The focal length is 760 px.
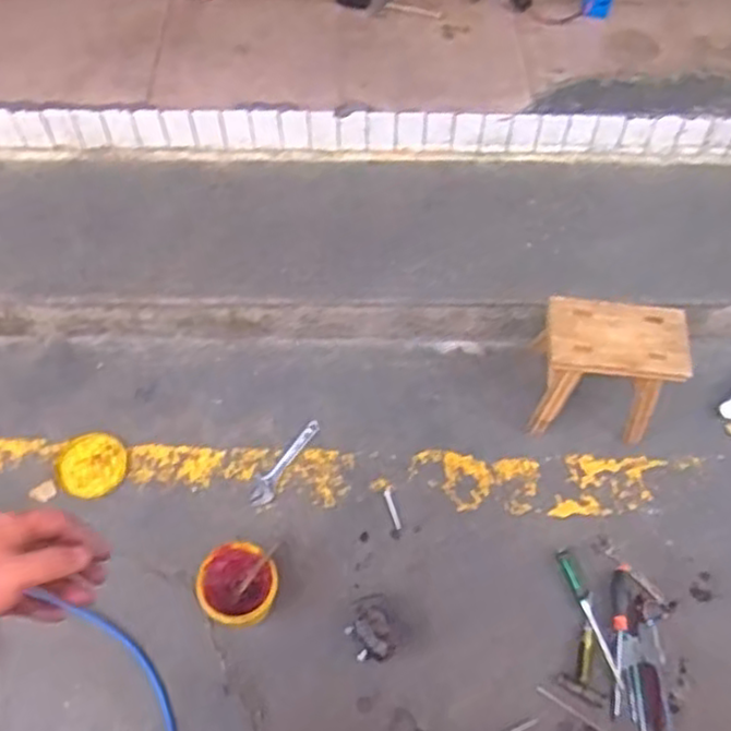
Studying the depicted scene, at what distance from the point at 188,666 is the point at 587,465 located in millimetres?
777

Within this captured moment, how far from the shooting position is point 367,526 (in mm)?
1334

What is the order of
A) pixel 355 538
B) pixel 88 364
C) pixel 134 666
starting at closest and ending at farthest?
pixel 134 666 → pixel 355 538 → pixel 88 364

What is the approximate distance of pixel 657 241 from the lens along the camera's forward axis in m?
1.52

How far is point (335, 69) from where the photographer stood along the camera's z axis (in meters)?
1.60

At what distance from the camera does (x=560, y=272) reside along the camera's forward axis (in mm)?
1498

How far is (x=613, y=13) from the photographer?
1726 millimetres

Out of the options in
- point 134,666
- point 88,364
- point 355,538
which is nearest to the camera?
point 134,666

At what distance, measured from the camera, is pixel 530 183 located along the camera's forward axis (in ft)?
5.17

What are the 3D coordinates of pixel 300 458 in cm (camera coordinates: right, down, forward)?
(-11.9, 17.1, 139.8)

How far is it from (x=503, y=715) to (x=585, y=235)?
0.90m

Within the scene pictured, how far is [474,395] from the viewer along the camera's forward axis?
58.70 inches

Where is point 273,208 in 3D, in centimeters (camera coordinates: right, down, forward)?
(-18.1, -30.7, 149.9)

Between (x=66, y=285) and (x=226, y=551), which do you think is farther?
(x=66, y=285)

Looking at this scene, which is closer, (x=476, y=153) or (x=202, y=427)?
(x=202, y=427)

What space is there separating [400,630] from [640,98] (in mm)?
1162

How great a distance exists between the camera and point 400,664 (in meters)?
1.22

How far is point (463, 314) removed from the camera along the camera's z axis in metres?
1.48

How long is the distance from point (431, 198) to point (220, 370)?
21.33 inches

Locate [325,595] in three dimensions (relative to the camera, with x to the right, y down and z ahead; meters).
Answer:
(-0.066, 0.378, 1.258)

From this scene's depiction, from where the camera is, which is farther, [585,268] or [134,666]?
[585,268]

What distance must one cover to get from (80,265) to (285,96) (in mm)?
528

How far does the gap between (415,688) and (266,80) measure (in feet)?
3.87
